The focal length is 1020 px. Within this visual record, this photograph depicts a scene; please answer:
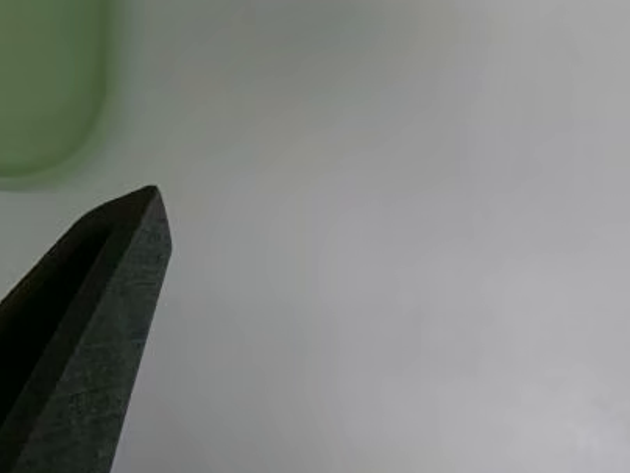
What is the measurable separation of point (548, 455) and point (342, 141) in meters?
0.135

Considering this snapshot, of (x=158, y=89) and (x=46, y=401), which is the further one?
(x=158, y=89)

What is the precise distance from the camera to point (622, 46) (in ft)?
1.141

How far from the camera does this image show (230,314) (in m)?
0.361

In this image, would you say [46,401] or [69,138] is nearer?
[46,401]

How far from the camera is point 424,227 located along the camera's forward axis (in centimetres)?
35.6

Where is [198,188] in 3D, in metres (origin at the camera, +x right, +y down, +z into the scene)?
(-0.038, -0.016, 0.359)

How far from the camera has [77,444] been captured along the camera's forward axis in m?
0.097

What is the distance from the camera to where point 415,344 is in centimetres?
35.9

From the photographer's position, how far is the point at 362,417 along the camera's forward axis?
36.1cm

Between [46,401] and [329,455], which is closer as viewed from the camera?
[46,401]

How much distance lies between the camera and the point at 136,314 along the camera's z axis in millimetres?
115

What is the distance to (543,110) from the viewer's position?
1.150ft

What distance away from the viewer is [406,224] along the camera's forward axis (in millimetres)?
356

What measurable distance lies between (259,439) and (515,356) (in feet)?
0.313

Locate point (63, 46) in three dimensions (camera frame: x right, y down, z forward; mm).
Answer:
(-83, -64, 356)

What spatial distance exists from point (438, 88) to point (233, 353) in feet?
0.385

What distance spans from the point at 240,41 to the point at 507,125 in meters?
0.096

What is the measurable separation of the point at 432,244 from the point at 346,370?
54 millimetres

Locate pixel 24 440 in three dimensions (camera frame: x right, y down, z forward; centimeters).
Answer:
(-2.3, 1.6, 8.4)

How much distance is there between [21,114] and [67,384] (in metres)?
0.281
